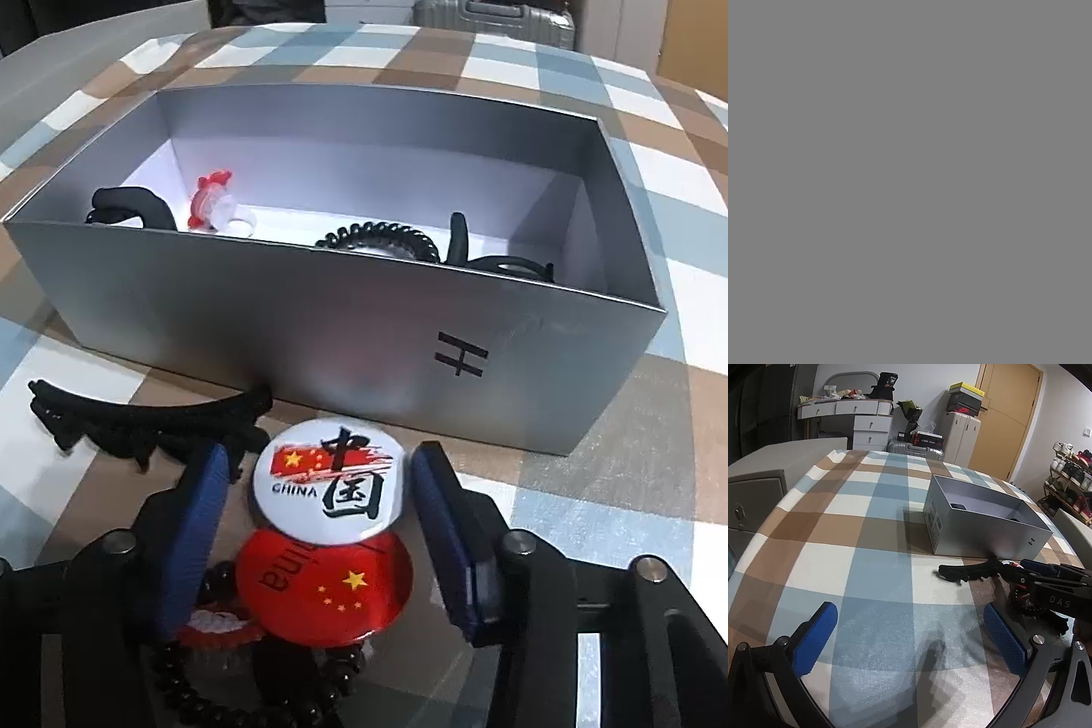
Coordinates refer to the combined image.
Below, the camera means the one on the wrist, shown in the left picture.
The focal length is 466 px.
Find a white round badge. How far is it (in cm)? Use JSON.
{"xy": [331, 479], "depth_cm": 11.6}
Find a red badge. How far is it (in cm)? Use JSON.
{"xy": [324, 584], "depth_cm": 9.4}
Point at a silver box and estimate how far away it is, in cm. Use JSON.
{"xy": [309, 306], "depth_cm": 10.8}
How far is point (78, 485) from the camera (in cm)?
13.0
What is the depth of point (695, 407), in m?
0.124
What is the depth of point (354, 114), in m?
0.166
